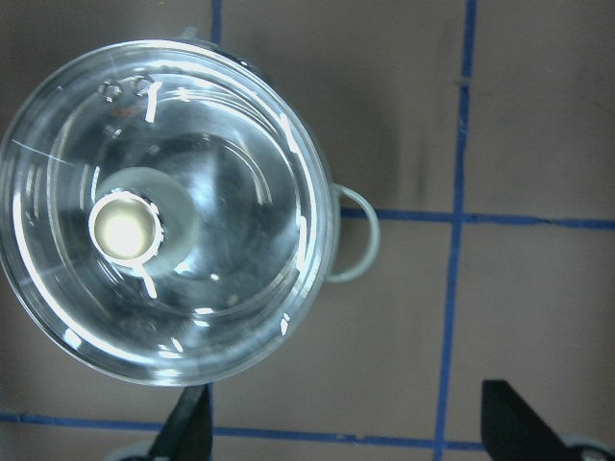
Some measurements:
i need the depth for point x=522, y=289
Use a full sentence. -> The depth of point x=522, y=289 is 44.9cm.
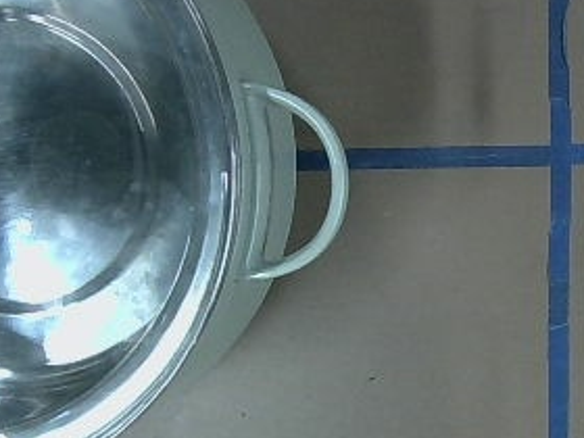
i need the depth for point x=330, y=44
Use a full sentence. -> The depth of point x=330, y=44 is 46.7cm.
